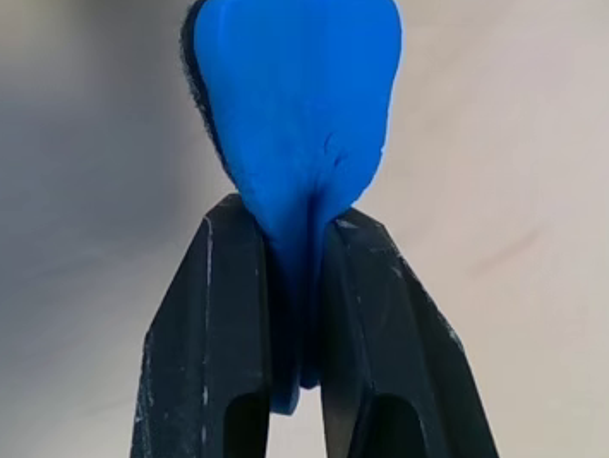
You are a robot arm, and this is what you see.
Q: Find the distance between pixel (x=347, y=256) and the camera.
1) 103 mm
2) 193 mm
A: 1)
Q: Is the blue eraser near (x=294, y=107) less than 200 mm away from where the picture was taken?
1) No
2) Yes
A: 2)
Q: Guess how far pixel (x=355, y=172) is from the lens.
1) 111 mm
2) 57 mm
A: 1)
Q: what is distance between the blue eraser near (x=294, y=107) and pixel (x=325, y=179)
A: 13 mm
Q: Calculate the distance from pixel (x=355, y=172) to pixel (x=347, y=256).
A: 15 mm
Q: Estimate depth: pixel (x=385, y=268).
1) 52 mm
2) 101 mm
A: 2)
Q: Now find how far pixel (x=289, y=19) is from pixel (x=402, y=319).
1) 98 mm
2) 21 mm
3) 46 mm
A: 3)
Q: how far apart pixel (x=385, y=268) and pixel (x=246, y=283)
1) 10 mm
2) 21 mm
A: 2)
